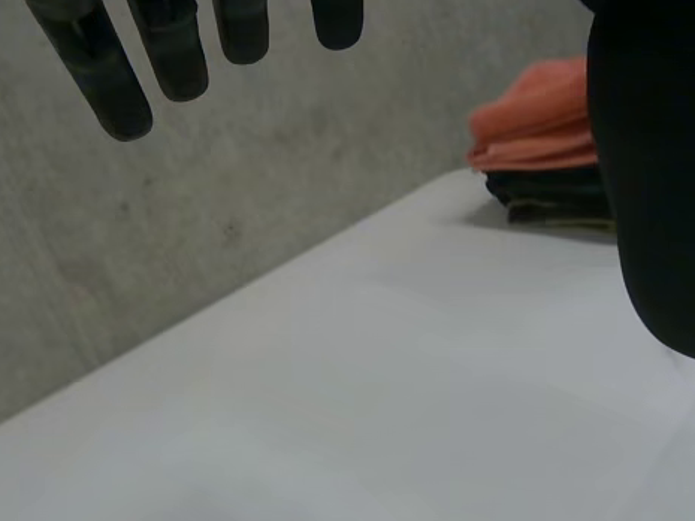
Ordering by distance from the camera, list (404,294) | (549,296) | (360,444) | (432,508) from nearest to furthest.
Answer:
(432,508)
(360,444)
(549,296)
(404,294)

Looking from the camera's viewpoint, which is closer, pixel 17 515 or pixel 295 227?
pixel 17 515

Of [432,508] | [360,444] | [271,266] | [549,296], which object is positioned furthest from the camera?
[271,266]

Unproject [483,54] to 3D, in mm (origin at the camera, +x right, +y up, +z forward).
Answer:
(240, 365, 1036)

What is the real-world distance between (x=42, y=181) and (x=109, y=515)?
0.353 metres

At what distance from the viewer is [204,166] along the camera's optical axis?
0.712m

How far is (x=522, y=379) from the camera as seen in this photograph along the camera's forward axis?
1.351ft

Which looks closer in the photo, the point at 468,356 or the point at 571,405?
the point at 571,405

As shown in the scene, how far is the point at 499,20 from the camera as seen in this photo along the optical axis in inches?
41.52

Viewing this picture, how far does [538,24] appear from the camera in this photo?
1.136 metres

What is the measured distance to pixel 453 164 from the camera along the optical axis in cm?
101.1

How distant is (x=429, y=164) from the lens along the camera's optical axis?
3.185 ft

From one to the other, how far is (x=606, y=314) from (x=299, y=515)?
0.913ft

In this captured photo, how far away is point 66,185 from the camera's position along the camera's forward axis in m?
0.612

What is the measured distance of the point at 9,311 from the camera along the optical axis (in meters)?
0.589

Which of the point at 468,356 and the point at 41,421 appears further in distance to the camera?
the point at 41,421

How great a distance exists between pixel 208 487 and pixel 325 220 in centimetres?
49.1

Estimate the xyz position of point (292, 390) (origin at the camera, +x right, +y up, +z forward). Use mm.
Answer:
(-46, -108, 486)

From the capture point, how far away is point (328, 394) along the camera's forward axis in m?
0.465

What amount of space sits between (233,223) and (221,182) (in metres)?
0.053

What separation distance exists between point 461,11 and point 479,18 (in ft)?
0.159

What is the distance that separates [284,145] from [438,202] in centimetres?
23.3

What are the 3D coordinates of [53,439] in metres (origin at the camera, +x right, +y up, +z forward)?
(-0.265, -0.162, 0.527)
